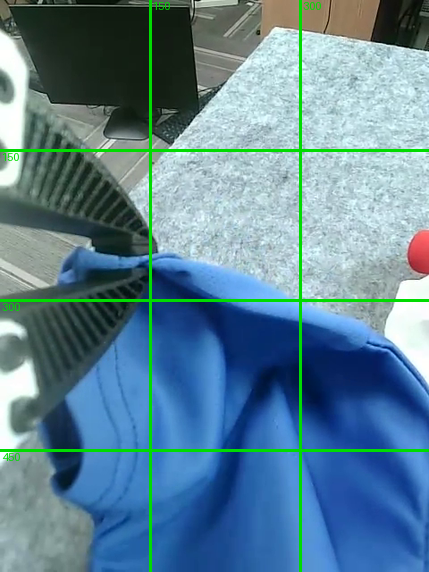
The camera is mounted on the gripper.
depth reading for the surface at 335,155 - 23.6 centimetres
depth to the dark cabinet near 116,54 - 123.9 centimetres
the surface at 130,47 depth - 121.3 centimetres
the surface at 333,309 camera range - 18.2 centimetres
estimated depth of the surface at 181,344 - 14.4 centimetres
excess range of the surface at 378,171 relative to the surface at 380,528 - 9.9 centimetres
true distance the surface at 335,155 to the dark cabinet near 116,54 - 124.0 centimetres
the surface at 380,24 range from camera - 112.2 centimetres
